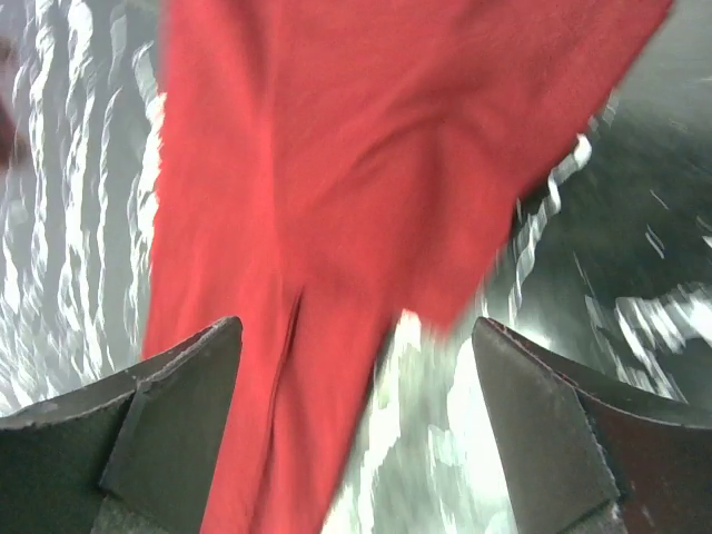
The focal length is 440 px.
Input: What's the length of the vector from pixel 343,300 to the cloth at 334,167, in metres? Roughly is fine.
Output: 0.08
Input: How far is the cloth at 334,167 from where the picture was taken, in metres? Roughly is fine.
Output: 0.24
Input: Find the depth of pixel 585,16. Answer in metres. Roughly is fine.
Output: 0.18
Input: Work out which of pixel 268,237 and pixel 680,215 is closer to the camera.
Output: pixel 680,215
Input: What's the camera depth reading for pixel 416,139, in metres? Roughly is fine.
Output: 0.22
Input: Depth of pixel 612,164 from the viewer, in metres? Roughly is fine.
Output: 0.19
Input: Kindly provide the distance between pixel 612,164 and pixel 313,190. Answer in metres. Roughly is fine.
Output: 0.15
